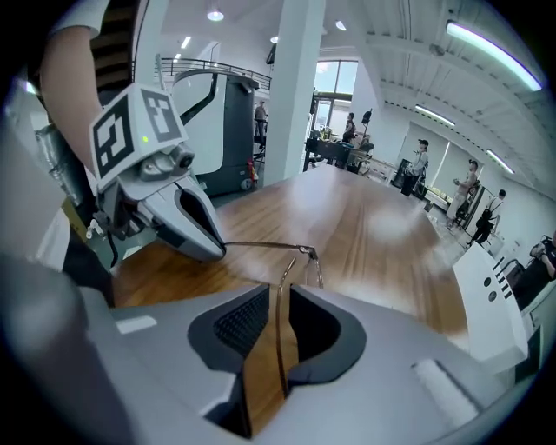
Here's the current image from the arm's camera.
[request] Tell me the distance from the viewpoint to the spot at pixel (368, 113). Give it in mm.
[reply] 1838 millimetres
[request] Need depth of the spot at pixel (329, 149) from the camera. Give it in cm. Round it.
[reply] 117 centimetres
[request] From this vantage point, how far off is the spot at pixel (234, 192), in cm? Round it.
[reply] 124 centimetres
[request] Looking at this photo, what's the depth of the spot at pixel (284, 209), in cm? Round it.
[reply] 29 centimetres
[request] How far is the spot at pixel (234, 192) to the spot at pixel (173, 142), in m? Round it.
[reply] 1.21 metres
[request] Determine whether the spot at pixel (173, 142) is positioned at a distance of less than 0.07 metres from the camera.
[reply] no
